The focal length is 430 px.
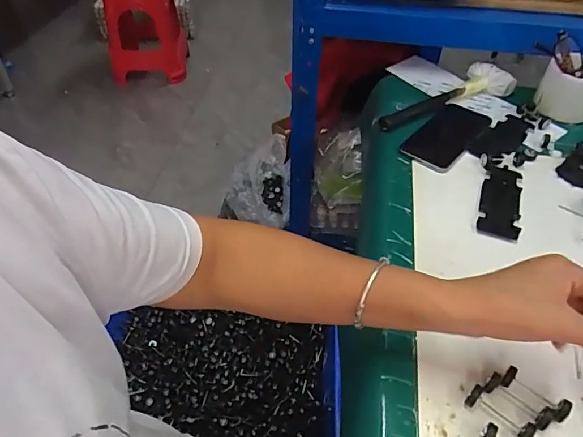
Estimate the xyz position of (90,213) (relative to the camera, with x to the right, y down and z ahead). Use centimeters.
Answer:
(-12.7, -0.3, 27.5)

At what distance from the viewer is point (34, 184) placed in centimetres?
24.4

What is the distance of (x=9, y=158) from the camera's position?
0.24 meters

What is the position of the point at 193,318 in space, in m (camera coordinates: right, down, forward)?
(-0.259, 0.265, 1.152)

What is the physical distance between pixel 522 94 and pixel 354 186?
1.215 feet

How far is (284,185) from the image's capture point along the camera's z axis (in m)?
1.36

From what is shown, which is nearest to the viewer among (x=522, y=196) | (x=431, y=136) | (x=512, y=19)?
(x=522, y=196)

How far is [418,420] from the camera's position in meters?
0.37

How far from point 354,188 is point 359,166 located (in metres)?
0.06

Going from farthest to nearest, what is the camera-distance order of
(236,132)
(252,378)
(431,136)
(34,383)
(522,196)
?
(236,132)
(252,378)
(431,136)
(522,196)
(34,383)

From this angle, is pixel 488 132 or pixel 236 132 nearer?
pixel 488 132

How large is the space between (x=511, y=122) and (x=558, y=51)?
0.424 feet

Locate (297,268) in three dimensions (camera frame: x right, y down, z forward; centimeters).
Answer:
(0.5, 4.2, 36.6)

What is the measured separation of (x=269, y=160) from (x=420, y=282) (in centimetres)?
113.8

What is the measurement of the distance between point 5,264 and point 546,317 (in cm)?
33.1

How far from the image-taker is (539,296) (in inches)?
12.04

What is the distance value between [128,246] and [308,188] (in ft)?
2.52

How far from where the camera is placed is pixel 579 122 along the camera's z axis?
2.204ft

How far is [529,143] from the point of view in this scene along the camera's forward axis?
0.64 m

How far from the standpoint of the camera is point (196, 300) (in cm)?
37.4

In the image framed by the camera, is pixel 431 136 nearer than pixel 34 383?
No

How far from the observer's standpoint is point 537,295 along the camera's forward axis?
30.6cm

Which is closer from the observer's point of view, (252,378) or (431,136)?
(431,136)
